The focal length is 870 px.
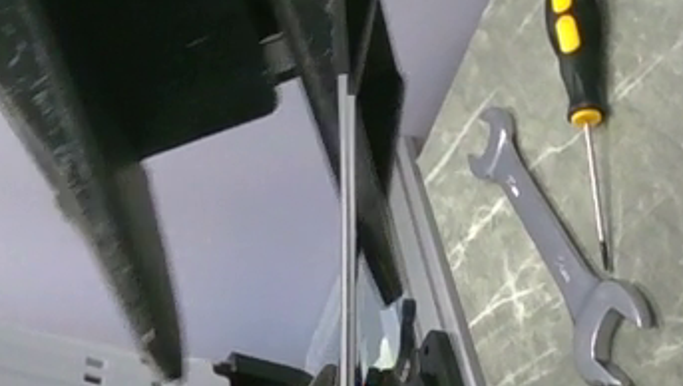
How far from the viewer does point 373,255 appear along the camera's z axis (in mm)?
160

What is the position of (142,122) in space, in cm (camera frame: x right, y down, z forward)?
(-4.9, -1.7, 21.7)

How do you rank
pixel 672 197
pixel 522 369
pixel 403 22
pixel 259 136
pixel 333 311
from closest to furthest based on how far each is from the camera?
pixel 672 197
pixel 522 369
pixel 403 22
pixel 259 136
pixel 333 311

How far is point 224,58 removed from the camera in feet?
0.702

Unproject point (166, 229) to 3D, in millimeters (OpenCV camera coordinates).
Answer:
(-143, 31, 719)

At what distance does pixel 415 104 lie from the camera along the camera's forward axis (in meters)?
0.668

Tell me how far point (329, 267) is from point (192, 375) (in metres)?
0.357

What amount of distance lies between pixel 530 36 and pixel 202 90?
1.090 ft

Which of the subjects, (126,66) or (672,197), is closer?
(126,66)

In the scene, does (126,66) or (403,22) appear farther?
(403,22)

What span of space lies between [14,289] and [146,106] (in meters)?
0.607

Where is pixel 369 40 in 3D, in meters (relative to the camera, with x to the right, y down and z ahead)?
(0.007, -0.036, 0.211)

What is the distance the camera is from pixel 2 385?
1.216 ft

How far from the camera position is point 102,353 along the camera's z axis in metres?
0.403

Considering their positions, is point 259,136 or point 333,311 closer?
point 259,136

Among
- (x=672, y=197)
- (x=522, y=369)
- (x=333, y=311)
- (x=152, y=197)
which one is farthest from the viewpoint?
(x=333, y=311)

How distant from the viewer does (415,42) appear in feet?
2.080

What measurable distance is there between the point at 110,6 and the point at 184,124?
3.4cm

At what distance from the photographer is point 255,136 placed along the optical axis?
2.224ft

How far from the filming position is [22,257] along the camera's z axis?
0.740m

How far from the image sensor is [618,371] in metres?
0.359

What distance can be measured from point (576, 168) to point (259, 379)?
193 mm

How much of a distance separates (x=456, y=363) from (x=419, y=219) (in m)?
0.137
